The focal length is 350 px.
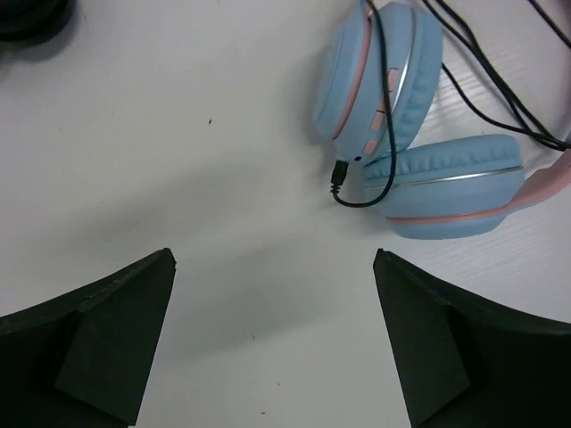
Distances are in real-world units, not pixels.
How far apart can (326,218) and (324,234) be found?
0.012m

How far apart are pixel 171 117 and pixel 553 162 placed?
0.903ft

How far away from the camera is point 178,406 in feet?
0.927

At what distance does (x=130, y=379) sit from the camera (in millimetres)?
109

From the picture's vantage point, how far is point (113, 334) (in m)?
0.099

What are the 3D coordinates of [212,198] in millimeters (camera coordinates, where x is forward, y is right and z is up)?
(256, -56, 12)

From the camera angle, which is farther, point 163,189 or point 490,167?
point 163,189

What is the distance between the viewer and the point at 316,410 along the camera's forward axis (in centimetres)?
28.1

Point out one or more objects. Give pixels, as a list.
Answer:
- thin dark cable (486,67)

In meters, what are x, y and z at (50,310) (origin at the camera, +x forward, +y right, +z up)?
(0.084, -0.058, -0.023)

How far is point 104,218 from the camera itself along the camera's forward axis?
0.851ft

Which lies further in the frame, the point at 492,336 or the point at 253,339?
the point at 253,339

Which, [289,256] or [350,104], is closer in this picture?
[350,104]

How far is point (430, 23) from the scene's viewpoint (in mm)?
175

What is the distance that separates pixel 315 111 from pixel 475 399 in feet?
0.547

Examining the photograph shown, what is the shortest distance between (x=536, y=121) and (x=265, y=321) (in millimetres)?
244

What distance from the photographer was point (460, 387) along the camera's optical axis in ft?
0.249

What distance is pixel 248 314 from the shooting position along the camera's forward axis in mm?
269
